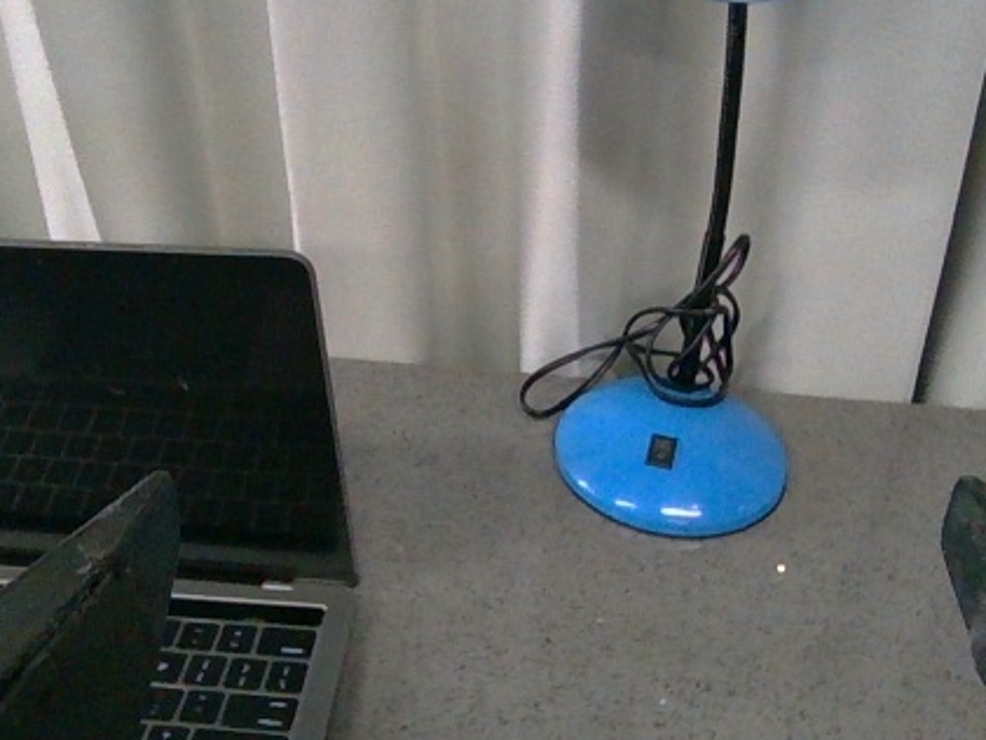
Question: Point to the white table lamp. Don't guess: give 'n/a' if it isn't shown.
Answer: n/a

Question: Where in the image do you see the laptop, and how far from the camera (in cm)? Don't guess: give 'n/a' if it isn't shown.
Answer: (24, 441), 41.8 cm

Question: Where in the image do you see a blue desk lamp, and how far from the camera (in cm)? Don't guess: give 'n/a' if it isn't shown.
Answer: (673, 462), 52.4 cm

